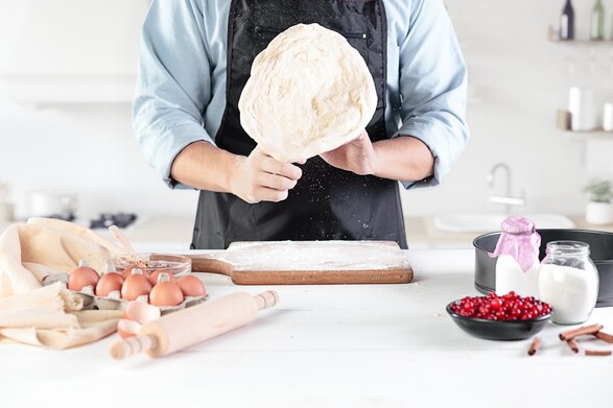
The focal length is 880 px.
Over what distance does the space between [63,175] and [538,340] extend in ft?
11.5

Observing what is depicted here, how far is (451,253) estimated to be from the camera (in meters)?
1.96

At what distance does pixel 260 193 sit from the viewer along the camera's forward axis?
180 cm

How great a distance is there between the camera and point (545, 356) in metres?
1.26

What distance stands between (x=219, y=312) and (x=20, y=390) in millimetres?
322

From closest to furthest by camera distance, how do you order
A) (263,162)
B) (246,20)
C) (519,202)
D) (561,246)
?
(561,246)
(263,162)
(246,20)
(519,202)

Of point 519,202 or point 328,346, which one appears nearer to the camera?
point 328,346

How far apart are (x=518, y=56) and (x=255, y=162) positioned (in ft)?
9.33

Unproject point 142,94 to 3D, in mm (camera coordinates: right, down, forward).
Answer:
(-395, -264, 2122)

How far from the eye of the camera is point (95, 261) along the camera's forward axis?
5.57ft

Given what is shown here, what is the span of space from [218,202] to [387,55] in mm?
565

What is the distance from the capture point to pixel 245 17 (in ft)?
7.02

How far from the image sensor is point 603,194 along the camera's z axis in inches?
161

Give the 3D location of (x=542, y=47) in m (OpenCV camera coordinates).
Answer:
(1.15, -0.76, 4.30)

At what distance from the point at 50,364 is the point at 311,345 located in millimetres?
373

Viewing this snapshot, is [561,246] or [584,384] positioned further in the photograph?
[561,246]

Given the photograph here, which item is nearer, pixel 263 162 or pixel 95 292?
pixel 95 292

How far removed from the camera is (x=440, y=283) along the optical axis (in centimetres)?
170

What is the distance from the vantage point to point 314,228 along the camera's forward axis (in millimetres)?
2178

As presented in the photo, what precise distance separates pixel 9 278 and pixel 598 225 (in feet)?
10.3

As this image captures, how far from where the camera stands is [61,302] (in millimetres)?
1390

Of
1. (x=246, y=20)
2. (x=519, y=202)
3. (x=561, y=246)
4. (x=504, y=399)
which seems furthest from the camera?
(x=519, y=202)

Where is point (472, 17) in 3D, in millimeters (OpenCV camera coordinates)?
(804, -905, 4274)
